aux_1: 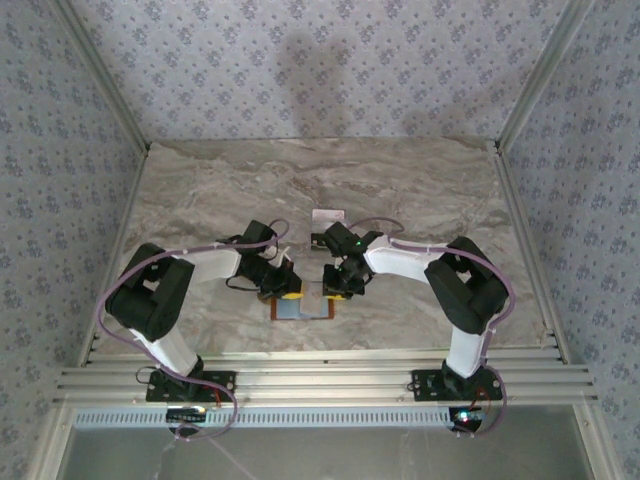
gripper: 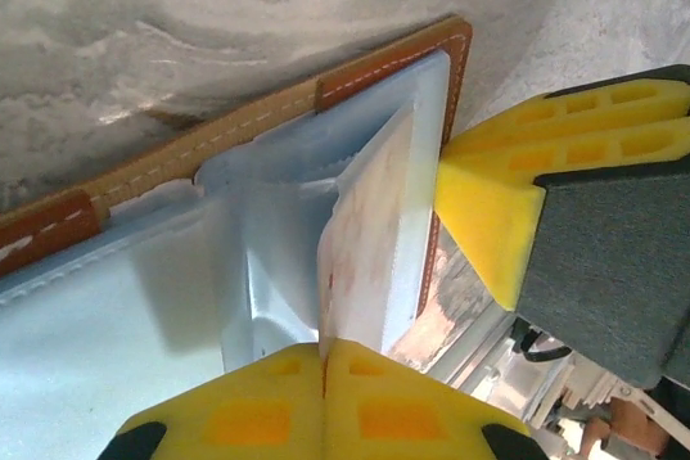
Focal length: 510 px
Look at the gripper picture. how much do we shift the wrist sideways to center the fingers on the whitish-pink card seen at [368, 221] 0.4 inches right
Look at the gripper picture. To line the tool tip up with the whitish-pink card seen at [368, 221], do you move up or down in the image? up
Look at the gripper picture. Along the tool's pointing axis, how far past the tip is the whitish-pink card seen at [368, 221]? around 0.8 inches
